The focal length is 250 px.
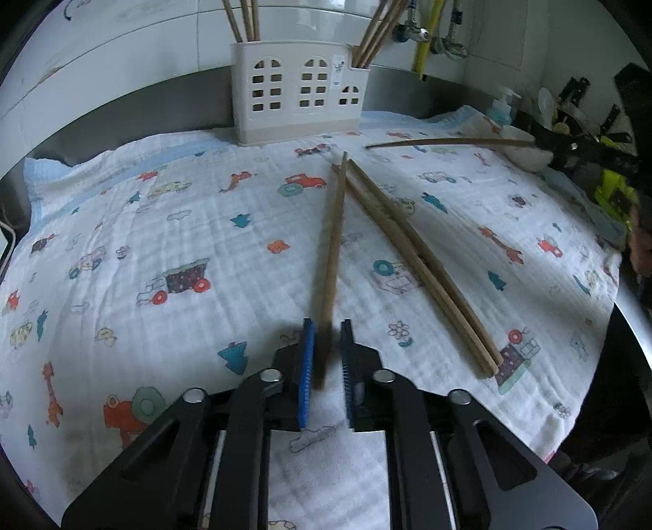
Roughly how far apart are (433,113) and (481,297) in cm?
55.8

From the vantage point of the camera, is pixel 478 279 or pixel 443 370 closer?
pixel 443 370

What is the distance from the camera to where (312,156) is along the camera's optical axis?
0.270 m

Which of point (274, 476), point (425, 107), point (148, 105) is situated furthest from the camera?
point (425, 107)

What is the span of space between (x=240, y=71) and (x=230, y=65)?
11.6cm

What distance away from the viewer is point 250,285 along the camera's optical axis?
0.145 m

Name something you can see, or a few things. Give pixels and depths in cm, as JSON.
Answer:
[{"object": "white utensil holder", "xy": [300, 97], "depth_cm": 27.1}, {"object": "patterned white cloth", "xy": [163, 228], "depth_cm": 17.5}]

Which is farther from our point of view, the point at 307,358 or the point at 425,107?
the point at 425,107

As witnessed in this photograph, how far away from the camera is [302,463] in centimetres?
8.2

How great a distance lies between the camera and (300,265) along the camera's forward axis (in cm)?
15.8

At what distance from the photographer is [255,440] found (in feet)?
0.166

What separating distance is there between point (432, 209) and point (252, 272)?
16.4cm

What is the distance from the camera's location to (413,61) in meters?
0.402

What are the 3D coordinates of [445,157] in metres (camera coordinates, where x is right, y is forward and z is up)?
(0.172, 0.317, 0.156)

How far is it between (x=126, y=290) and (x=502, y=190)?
419 millimetres

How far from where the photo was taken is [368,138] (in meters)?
0.335

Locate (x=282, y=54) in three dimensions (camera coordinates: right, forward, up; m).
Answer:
(-0.054, 0.214, 0.245)

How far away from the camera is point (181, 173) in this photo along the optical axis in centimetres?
24.2
